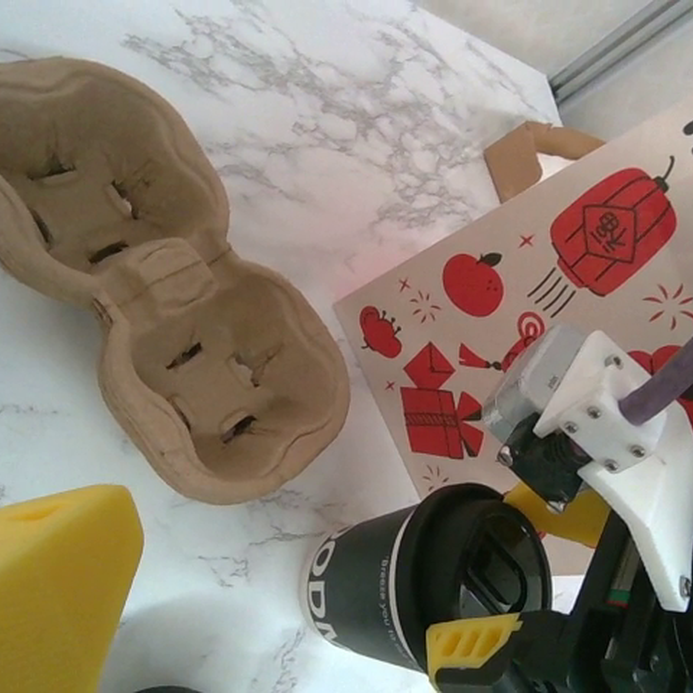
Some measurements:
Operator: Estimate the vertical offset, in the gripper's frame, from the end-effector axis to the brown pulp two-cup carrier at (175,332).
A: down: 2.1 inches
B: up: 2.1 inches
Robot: A
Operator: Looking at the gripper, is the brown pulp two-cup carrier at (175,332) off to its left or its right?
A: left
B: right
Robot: A
